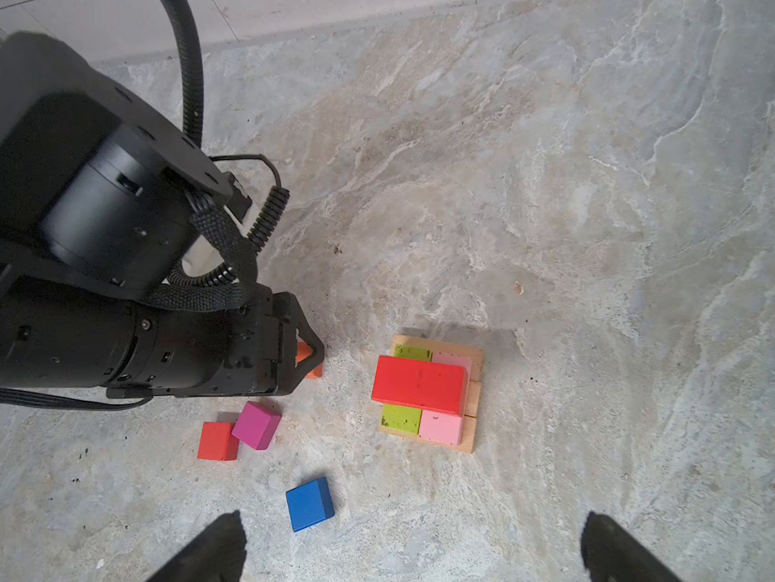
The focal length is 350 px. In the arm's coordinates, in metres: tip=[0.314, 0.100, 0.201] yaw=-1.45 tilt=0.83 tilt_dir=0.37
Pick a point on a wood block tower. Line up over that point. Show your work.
Wood block tower: pixel (429, 395)
Spot straight below the gripper: (471, 489)
Offset right in the picture ≈ -0.018 m
Offset up in the picture ≈ 0.057 m
Picture right, in the arm's axes = (cos(yaw), sin(yaw)) = (cos(-1.45), sin(-1.45)) = (0.121, -0.993)
Picture up, in the arm's axes = (-sin(yaw), cos(yaw)) = (0.993, 0.121)
Move = offset right * picture right + offset up * picture up = -0.018 * (0.121, -0.993) + 0.057 * (0.993, 0.121) = (0.054, 0.025) m
Target = tip + move = (0.314, 0.100) + (0.054, 0.025) = (0.368, 0.125) m
Length of the move = sqrt(0.054^2 + 0.025^2) = 0.060 m
Lined up before the move (within 0.02 m)? 0.060 >= 0.02, so no
